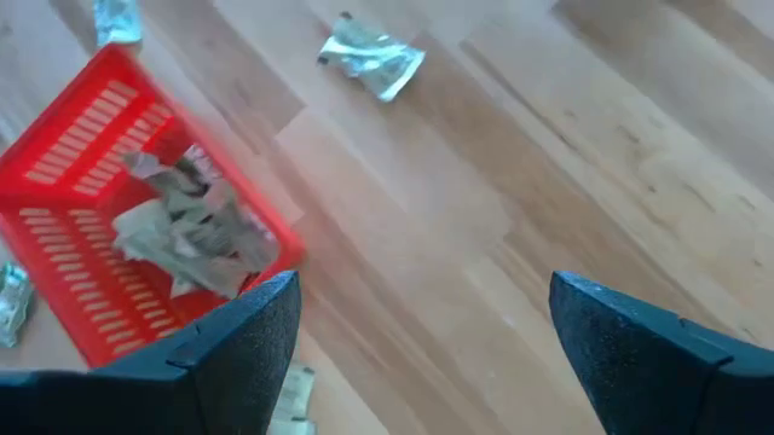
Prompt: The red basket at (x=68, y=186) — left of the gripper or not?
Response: yes

